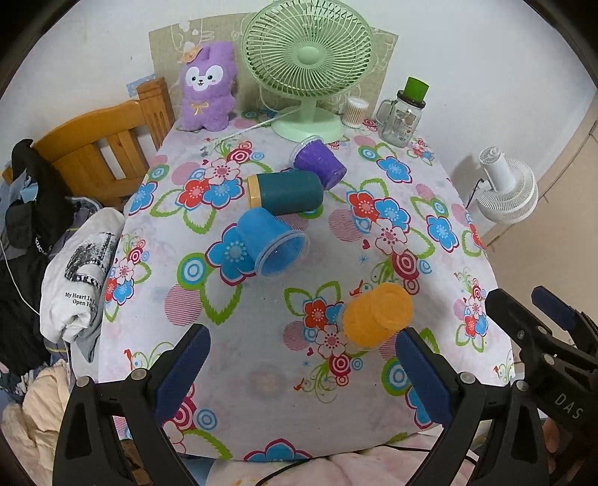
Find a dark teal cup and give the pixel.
x=285, y=189
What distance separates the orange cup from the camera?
21.8 cm
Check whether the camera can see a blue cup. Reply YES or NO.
YES
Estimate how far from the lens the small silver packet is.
not found
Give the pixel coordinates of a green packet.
can't see any green packet
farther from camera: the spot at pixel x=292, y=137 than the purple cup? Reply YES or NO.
YES
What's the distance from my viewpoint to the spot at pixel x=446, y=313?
31.0 cm
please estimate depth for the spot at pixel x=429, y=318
30.4 cm
